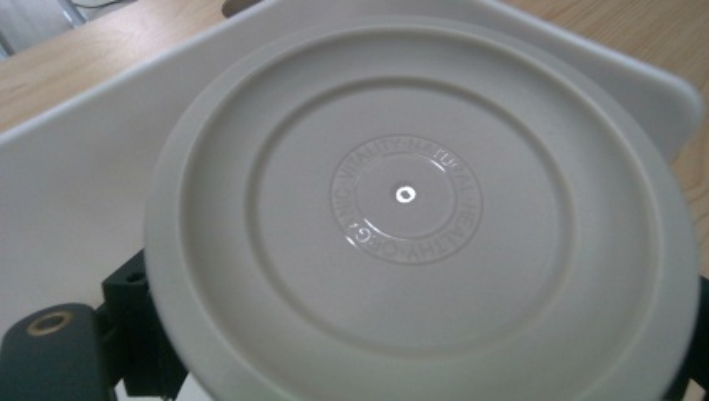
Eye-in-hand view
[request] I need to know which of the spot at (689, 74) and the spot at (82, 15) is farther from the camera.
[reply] spot at (82, 15)
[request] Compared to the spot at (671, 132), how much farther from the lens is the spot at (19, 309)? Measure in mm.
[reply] 29
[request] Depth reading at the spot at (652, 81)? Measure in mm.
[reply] 93
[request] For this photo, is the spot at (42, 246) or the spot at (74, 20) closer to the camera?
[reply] spot at (42, 246)
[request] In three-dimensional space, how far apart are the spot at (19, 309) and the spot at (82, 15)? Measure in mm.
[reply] 1591
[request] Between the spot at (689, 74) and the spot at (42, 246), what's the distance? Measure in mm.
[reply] 342
